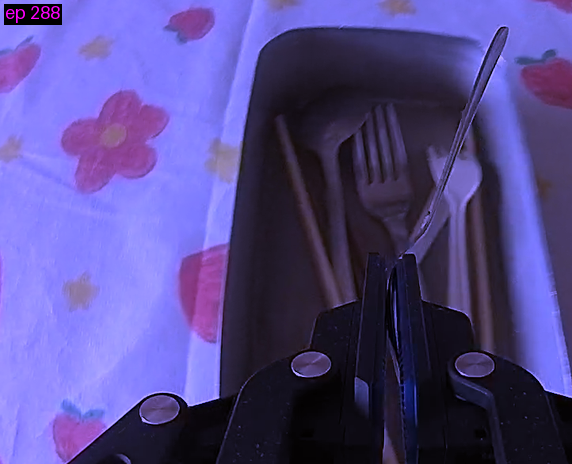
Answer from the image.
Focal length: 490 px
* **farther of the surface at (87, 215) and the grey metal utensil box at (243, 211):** the surface at (87, 215)
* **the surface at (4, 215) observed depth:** 25.5 cm
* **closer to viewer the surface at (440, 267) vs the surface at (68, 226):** the surface at (440, 267)
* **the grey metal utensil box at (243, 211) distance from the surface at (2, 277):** 15.2 cm
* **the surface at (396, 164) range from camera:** 24.1 cm
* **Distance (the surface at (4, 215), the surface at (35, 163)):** 3.7 cm
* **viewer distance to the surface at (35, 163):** 26.9 cm
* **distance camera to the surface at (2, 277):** 23.9 cm
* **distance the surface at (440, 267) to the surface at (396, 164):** 5.9 cm
